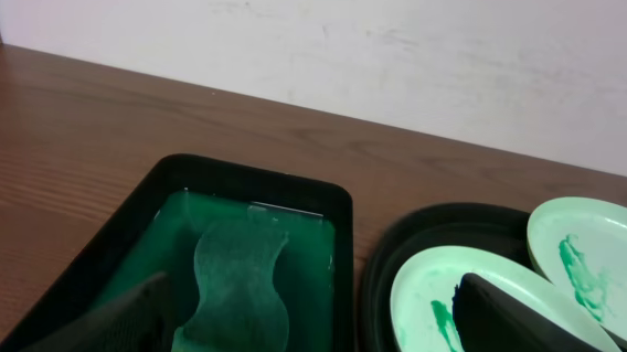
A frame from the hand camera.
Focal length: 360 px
Operator: how far is the top plate at <596, 242> away from the gripper tips
No need to be exact.
Robot: 43cm
